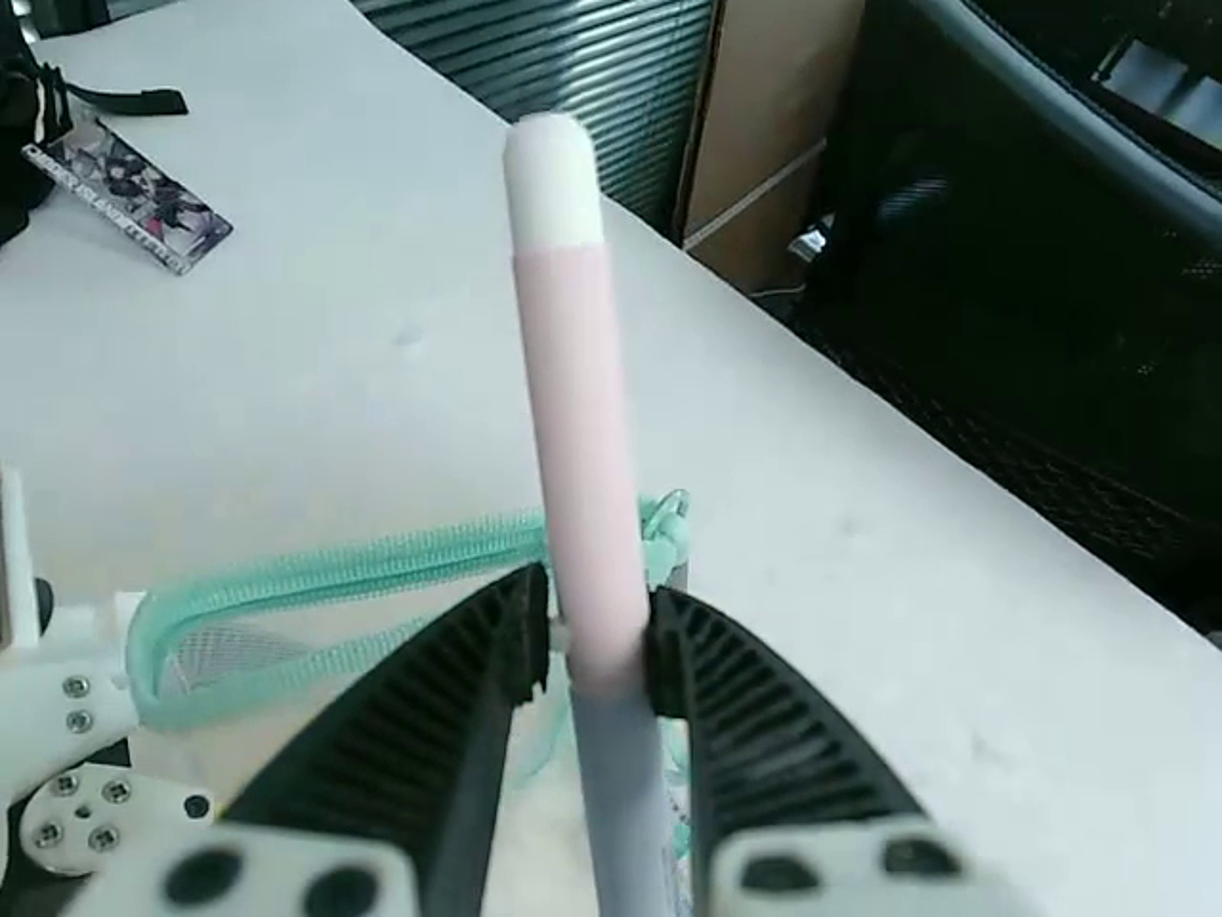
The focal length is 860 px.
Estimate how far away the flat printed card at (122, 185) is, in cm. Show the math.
Actual size ≈ 10.9 cm
Endpoints: (64, 137), (206, 254)
Size in pixels = sqrt((206 - 64)^2 + (254 - 137)^2) = 184 px
Distance = focal length * actual size / size in pixels = 860 * 10.9 / 184 = 50.9 cm
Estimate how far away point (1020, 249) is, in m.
0.556
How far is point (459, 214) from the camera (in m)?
0.595
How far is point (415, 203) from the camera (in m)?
0.594
